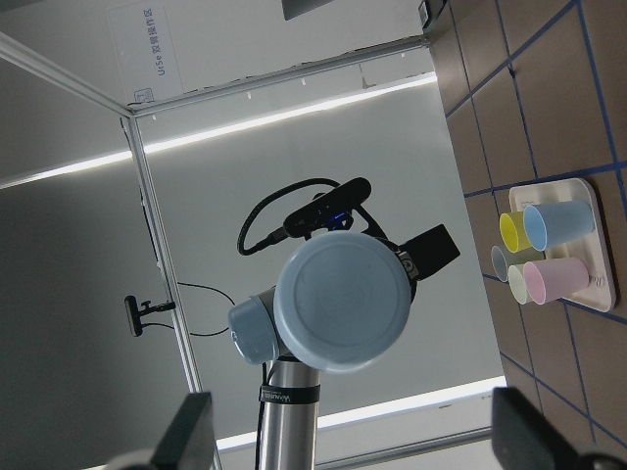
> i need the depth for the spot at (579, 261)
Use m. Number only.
0.771
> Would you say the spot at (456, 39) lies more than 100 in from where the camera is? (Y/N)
N
